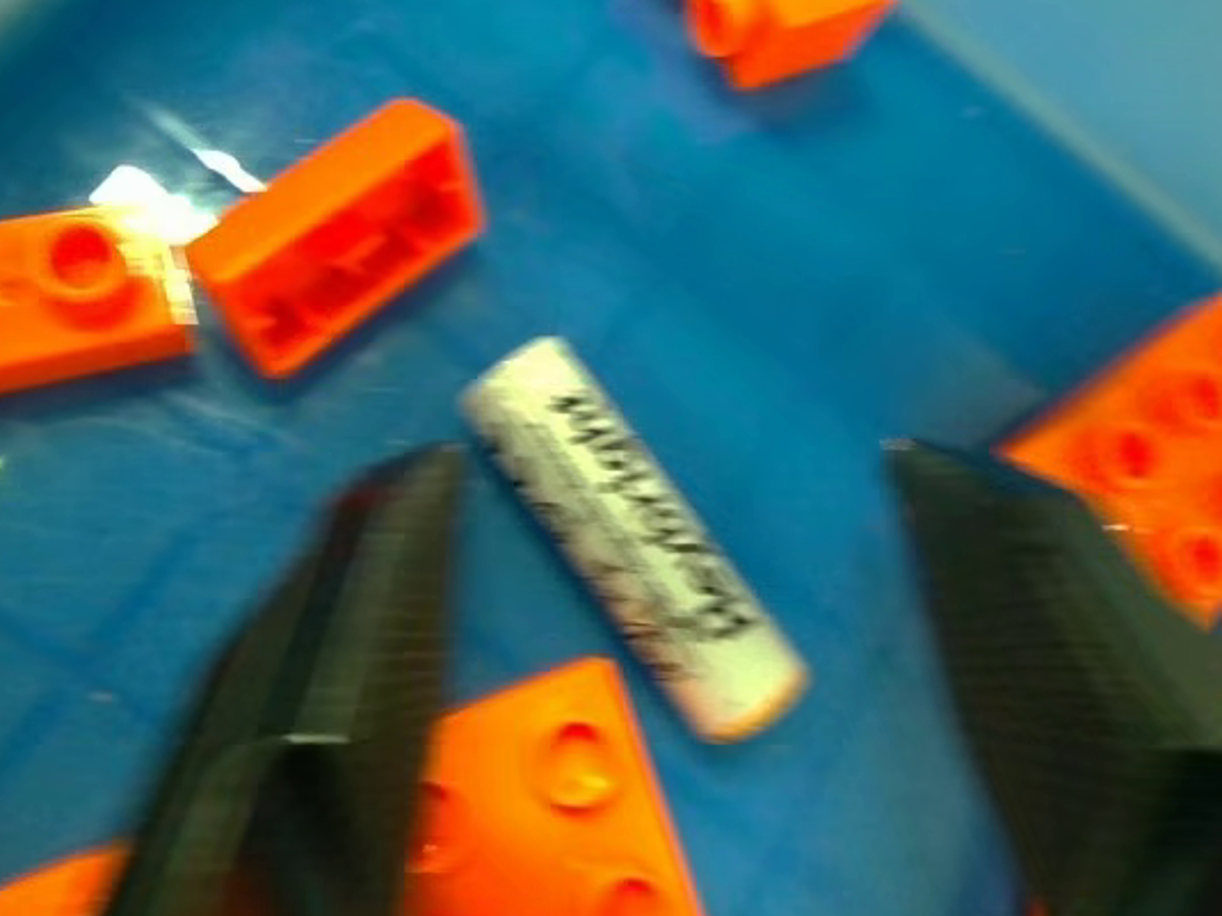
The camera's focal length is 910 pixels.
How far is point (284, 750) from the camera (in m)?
0.061
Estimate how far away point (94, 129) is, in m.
0.117
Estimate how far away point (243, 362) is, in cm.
11.5
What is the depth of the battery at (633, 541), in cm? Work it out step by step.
True size ≈ 5.5 cm
Opposite edges: (500, 361), (768, 722)
Size in the image = √((768 - 500)² + (722 - 361)²) = 450 px
Depth = focal length · true size / size in the image = 910 · 5.5 / 450 = 11.1 cm
